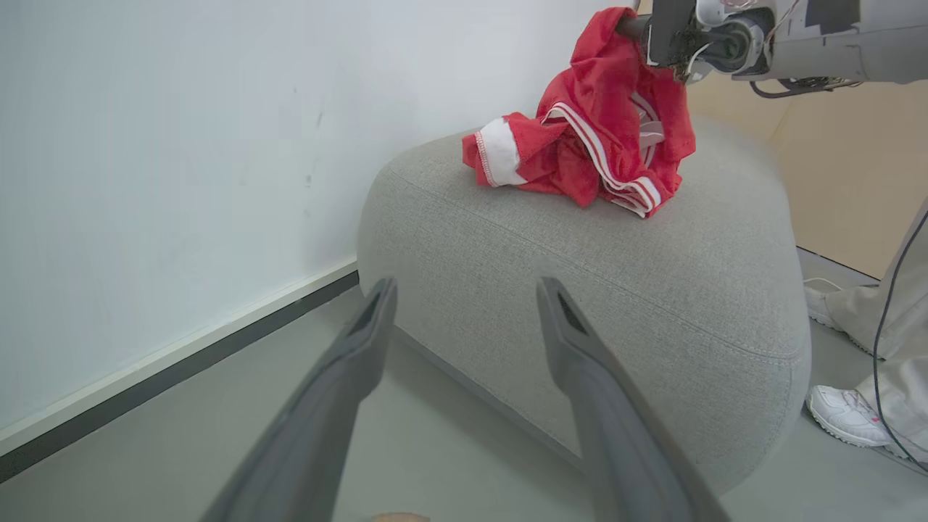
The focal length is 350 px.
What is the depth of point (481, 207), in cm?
40.2
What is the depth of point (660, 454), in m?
0.06
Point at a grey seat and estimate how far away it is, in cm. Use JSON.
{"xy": [681, 280], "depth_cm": 33.7}
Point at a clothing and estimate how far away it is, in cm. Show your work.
Pixel: (604, 143)
Endpoints: (547, 88), (659, 207)
Size in pixels = √((659 − 547)² + (207 − 88)²) = 163 px
True size ≈ 17.5 cm
Depth = focal length × true size ÷ size in pixels = 350 × 17.5 ÷ 163 = 37.6 cm
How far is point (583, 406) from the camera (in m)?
0.08
